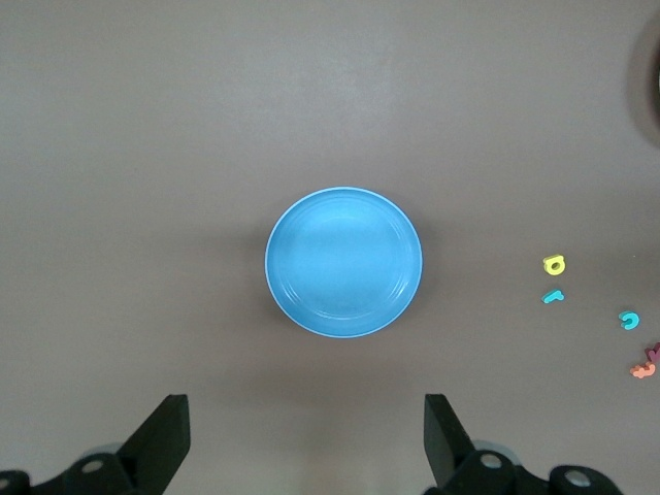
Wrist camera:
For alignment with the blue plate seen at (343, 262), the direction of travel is right.
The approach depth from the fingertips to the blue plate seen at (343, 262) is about 0.362 meters.
